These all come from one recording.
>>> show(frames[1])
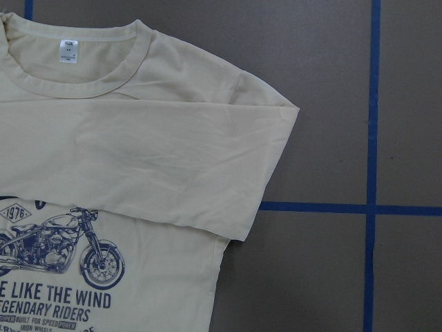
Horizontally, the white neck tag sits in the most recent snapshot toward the left.
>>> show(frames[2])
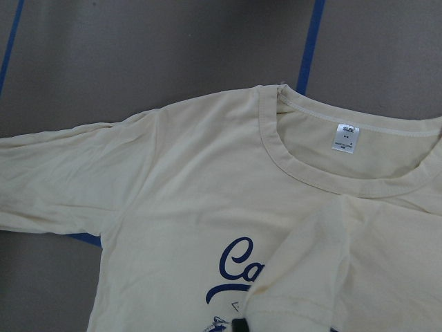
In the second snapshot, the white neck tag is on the right.
